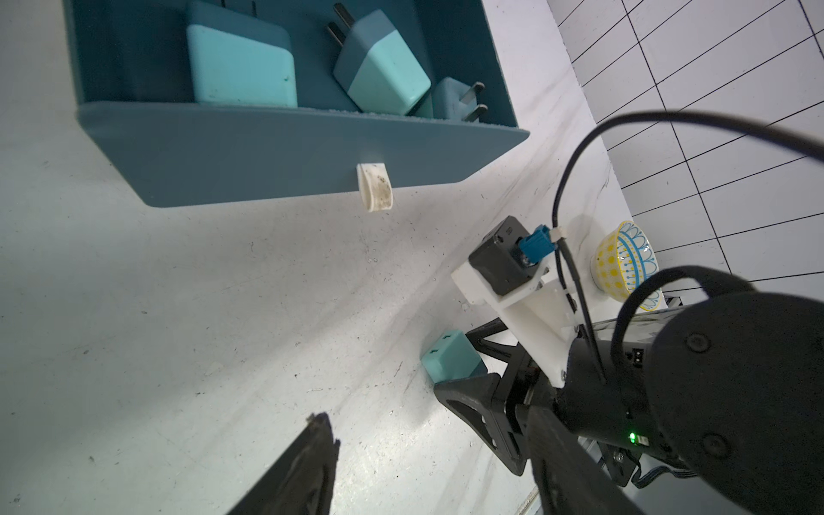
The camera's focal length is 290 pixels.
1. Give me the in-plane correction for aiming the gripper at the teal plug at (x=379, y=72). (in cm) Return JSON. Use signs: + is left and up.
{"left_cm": 3.4, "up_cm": 10.7}
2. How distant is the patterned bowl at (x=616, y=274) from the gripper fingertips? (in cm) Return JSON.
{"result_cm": 38.7}
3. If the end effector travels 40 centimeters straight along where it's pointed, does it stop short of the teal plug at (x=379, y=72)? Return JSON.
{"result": false}
